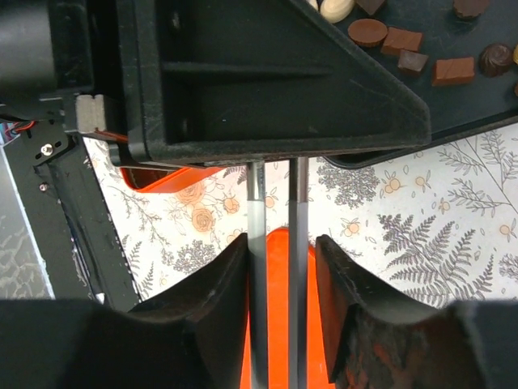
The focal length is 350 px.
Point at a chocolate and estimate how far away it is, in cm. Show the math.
Location: (496, 61)
Endpoints: (496, 43), (496, 75)
Span in the image = 75 − 43 = 32 px
Physical span ≈ 2.8 cm
Depth = focal length × physical span / span in the image = 350 × 2.8 / 32 = 30.6 cm
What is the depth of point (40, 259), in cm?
45.9
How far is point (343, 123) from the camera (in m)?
0.103
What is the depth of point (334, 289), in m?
0.102
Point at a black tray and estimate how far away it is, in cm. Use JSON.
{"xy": [477, 107], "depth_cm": 32.9}
